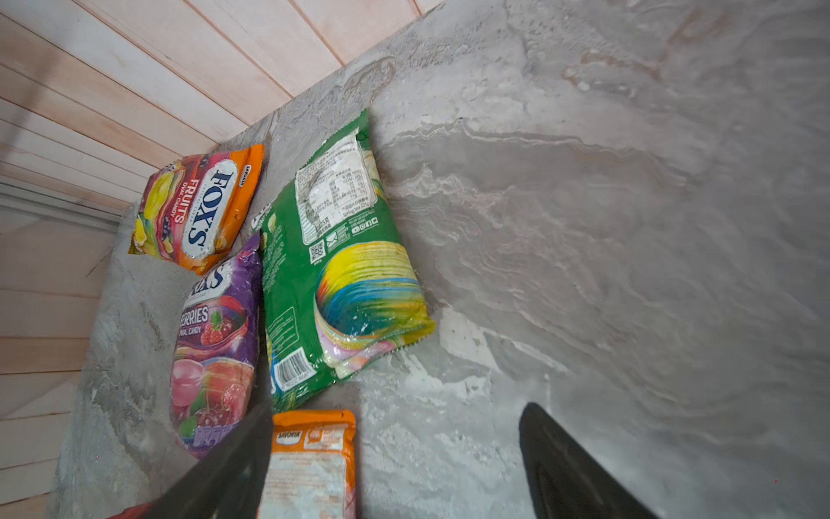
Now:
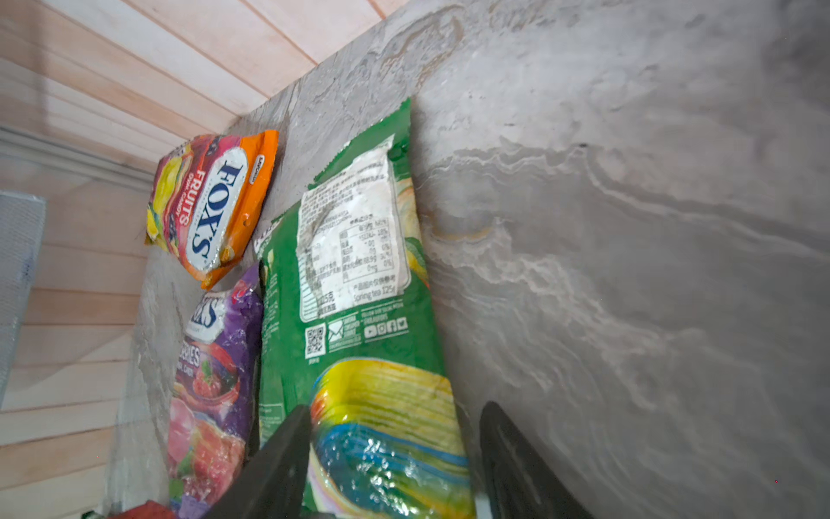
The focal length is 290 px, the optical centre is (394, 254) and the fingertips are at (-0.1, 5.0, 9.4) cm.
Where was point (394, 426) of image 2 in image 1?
[375, 274]
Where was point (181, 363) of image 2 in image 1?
[185, 331]
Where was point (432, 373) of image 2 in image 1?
[394, 242]
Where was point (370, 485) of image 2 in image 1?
[362, 315]
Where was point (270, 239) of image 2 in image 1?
[270, 209]
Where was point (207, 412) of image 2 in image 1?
[217, 354]
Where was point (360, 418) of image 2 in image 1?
[353, 279]
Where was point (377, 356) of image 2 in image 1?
[361, 241]
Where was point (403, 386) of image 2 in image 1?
[378, 252]
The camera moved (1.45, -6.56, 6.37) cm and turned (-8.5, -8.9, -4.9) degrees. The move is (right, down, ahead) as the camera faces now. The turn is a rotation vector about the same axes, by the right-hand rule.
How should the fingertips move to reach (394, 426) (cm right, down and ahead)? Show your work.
In image 1: (375, 274)
Lens distortion: small
Corrected for the turn = (375, 274) rotated by (8.5, 8.9, 4.9) degrees = (420, 231)
Parallax in y = 231 − 426 = -195 px
Pixels from centre = 231 − 254 = -23 px
Depth = (focal length × move down − pixels from centre × move ahead) / parallax = (290 × (-6.56) − (-23) × 6.37) / (-195) = (-1902.4 − (-146.51)) / (-195) = -1755.89 / (-195) = 9.0 cm
Right of the camera ≈ 0.0 cm
Down from the camera ≈ 5.0 cm
From the fingertips = (right, down, depth) − fingertips = (0.0, 5.0, 9.0) − (-0.1, 5.0, 9.4) = (0.1, 0.0, -0.4) cm
Would the fingertips close on that exact spot? yes
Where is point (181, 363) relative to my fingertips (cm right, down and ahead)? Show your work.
In image 1: (185, 331)
Lens distortion: small
Corrected for the turn = (185, 331) rotated by (8.5, 8.9, 4.9) degrees = (247, 267)
Parallax in y = 267 − 363 = -96 px
Pixels from centre = 267 − 254 = 13 px
Depth = (focal length × move down − pixels from centre × move ahead) / parallax = (290 × (-6.56) − 13 × 6.37) / (-96) = (-1902.4 − 82.81) / (-96) = -1985.21 / (-96) = 20.7 cm
Right of the camera ≈ -15.2 cm
Down from the camera ≈ 7.3 cm
From the fingertips = (right, down, depth) − fingertips = (-15.2, 7.3, 20.7) − (-0.1, 5.0, 9.4) = (-15.1, 2.3, 11.3) cm
Would the fingertips close on that exact spot? no
